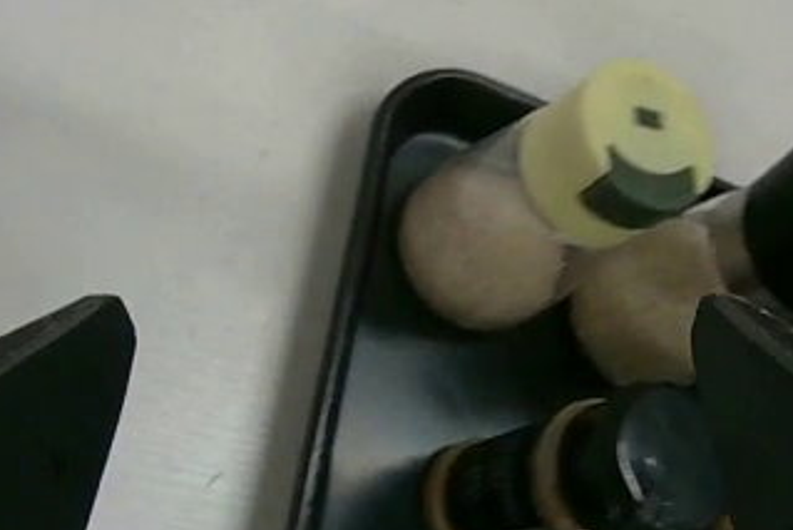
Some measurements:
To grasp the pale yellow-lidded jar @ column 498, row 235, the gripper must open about 1.8 inches.
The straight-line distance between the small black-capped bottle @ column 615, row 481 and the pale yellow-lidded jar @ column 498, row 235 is 3.7 inches.
